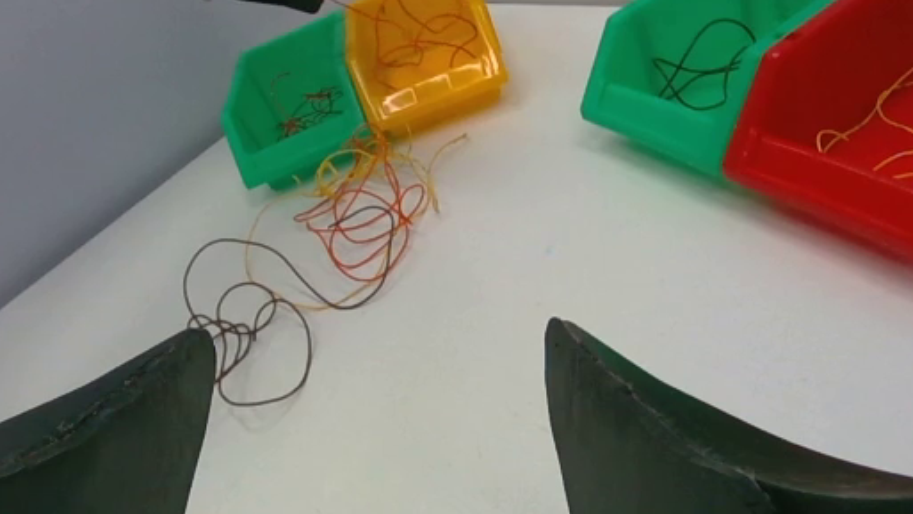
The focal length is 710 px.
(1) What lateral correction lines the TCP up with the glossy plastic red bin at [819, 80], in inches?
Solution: Best guess: 9.0 in right.
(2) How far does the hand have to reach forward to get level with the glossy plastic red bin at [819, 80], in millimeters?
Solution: About 226 mm.
